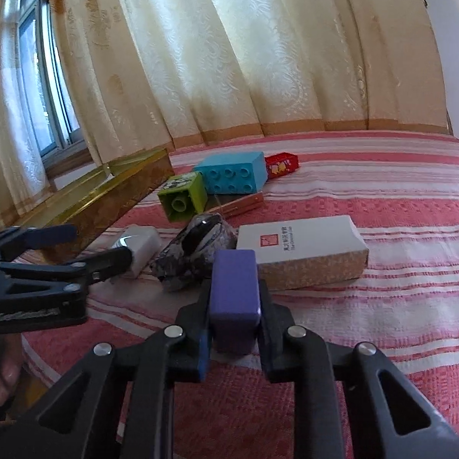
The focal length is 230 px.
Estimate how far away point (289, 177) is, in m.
0.29
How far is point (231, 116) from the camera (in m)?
0.54
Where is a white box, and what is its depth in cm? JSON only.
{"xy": [308, 251], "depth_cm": 12.2}
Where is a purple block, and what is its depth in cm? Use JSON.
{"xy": [234, 289], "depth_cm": 9.0}
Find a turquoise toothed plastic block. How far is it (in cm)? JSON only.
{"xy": [228, 172], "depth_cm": 22.0}
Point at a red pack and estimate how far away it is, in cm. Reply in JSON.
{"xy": [281, 163], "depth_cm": 28.7}
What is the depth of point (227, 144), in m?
0.56
